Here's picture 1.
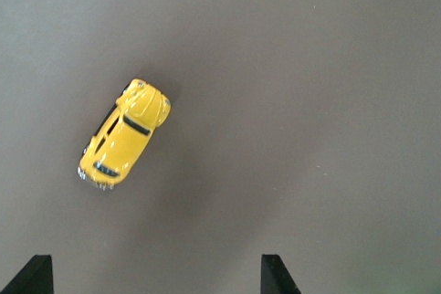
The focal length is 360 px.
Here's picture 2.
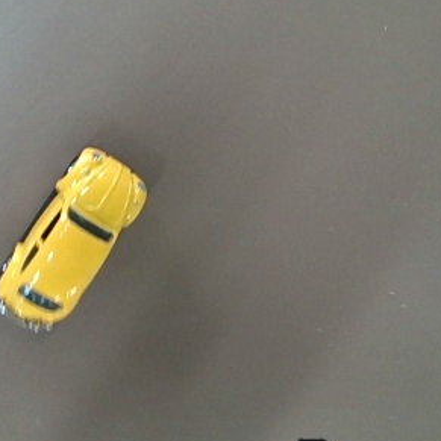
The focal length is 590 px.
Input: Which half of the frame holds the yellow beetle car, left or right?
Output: Left
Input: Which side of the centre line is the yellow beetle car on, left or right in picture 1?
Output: Left
